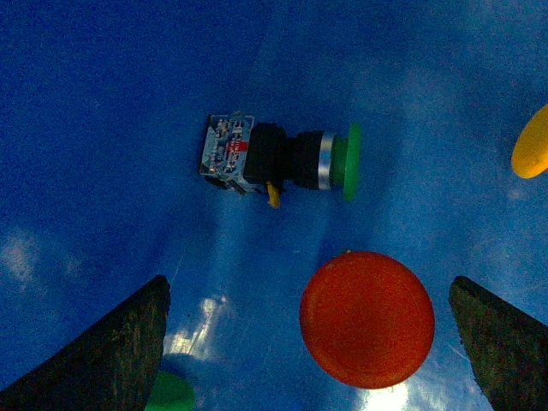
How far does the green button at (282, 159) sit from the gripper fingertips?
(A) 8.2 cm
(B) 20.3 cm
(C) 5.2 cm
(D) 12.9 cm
A
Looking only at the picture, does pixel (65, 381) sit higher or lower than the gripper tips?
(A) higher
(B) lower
B
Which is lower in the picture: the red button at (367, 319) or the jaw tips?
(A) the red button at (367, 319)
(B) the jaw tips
A
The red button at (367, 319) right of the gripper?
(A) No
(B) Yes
B
